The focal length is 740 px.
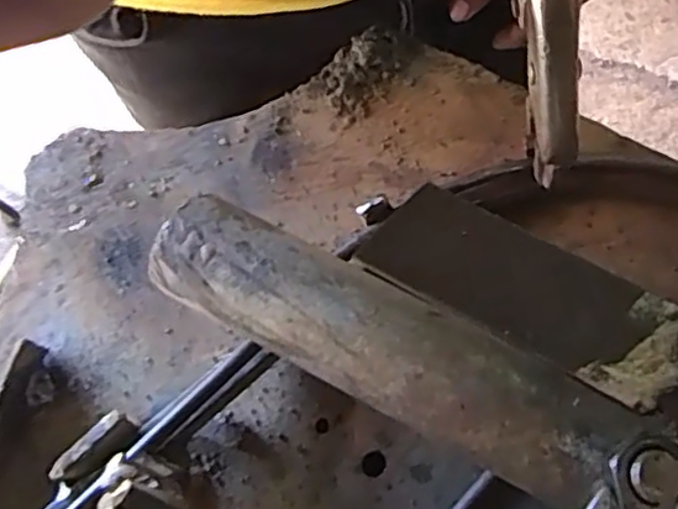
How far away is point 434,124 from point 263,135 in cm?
6.5

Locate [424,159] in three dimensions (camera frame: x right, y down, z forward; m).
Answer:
(0.032, -0.035, 0.269)

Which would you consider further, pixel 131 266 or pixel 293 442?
pixel 131 266

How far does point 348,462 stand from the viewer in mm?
239

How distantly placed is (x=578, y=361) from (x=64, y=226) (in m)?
0.211

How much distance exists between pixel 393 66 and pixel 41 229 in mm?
142

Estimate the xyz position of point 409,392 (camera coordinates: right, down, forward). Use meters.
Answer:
(0.019, 0.036, 0.193)

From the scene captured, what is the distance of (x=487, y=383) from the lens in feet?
0.617

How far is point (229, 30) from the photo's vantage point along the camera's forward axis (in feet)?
1.575

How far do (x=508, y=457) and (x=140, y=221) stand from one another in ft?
0.536

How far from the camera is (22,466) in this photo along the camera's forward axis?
0.858ft

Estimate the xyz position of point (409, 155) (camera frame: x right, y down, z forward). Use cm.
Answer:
(2.6, -3.7, 27.1)

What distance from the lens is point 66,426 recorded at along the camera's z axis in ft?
0.864

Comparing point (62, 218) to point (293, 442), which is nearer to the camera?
point (293, 442)

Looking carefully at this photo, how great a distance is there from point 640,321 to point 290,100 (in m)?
0.181

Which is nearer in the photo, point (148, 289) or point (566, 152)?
point (566, 152)

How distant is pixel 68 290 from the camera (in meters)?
0.279

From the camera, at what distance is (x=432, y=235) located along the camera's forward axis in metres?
0.155

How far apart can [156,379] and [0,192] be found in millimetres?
480

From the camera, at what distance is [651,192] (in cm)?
23.7

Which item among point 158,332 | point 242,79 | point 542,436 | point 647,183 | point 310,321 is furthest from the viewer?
point 242,79

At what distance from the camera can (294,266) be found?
0.210m

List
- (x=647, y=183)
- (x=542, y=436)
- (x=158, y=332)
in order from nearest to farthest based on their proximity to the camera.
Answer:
(x=542, y=436) < (x=647, y=183) < (x=158, y=332)
